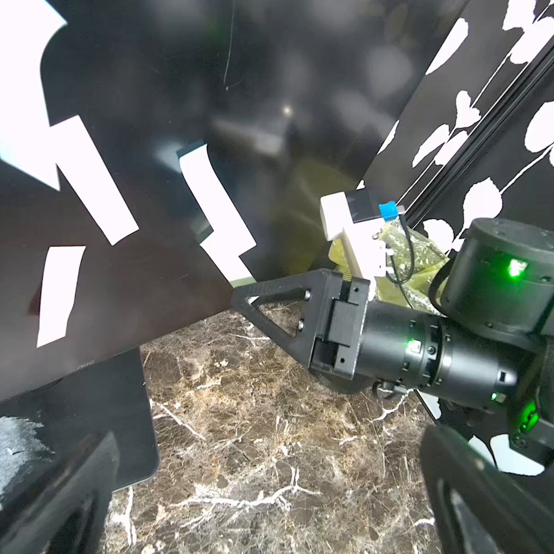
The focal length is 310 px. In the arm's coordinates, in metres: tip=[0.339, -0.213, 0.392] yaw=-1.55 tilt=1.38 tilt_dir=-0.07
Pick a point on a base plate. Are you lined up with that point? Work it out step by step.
Base plate: at (18, 432)
Where the gripper would land if lowered straight down: below the image
Gap right in the image ≈ -0.150 m
Gap up in the image ≈ 0.128 m
Image right, in the arm's axes = (cos(yaw), sin(yaw)) = (cos(-1.55), sin(-1.55)) = (0.021, -1.000)
Image up, in the arm's axes = (-sin(yaw), cos(yaw)) = (1.000, 0.021)
Move = gap right × image right + gap up × image up = -0.150 × (0.021, -1.000) + 0.128 × (1.000, 0.021) = (0.125, 0.153) m
Goal = tip + move = (0.339, -0.213) + (0.125, 0.153) = (0.464, -0.060) m
Distance to move = √(0.125² + 0.153²) = 0.198 m
Lined up (within 0.02 m)? 0.198 ≥ 0.02, so no
